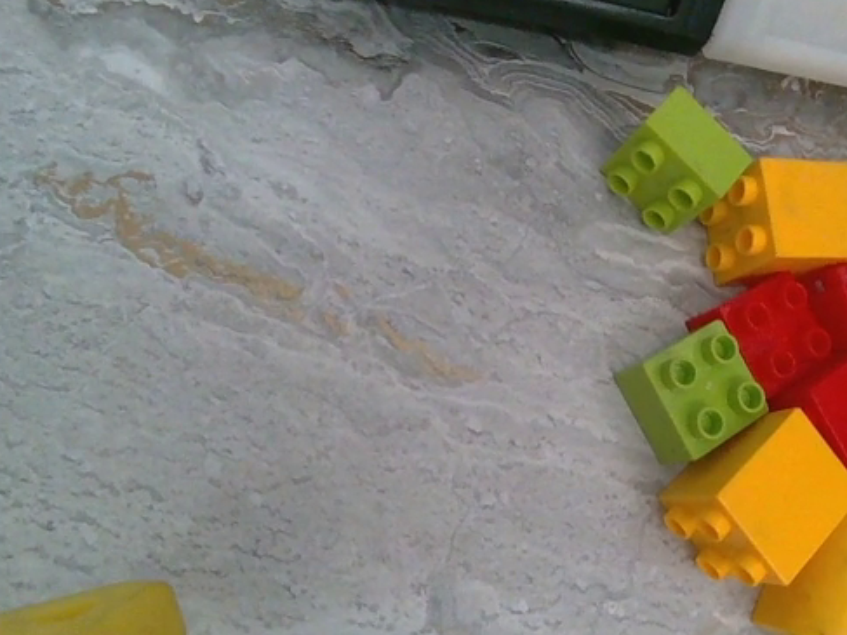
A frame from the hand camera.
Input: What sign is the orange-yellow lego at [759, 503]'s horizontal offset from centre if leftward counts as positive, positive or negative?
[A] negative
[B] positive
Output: A
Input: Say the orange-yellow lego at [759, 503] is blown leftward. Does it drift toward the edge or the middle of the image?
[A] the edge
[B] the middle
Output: B
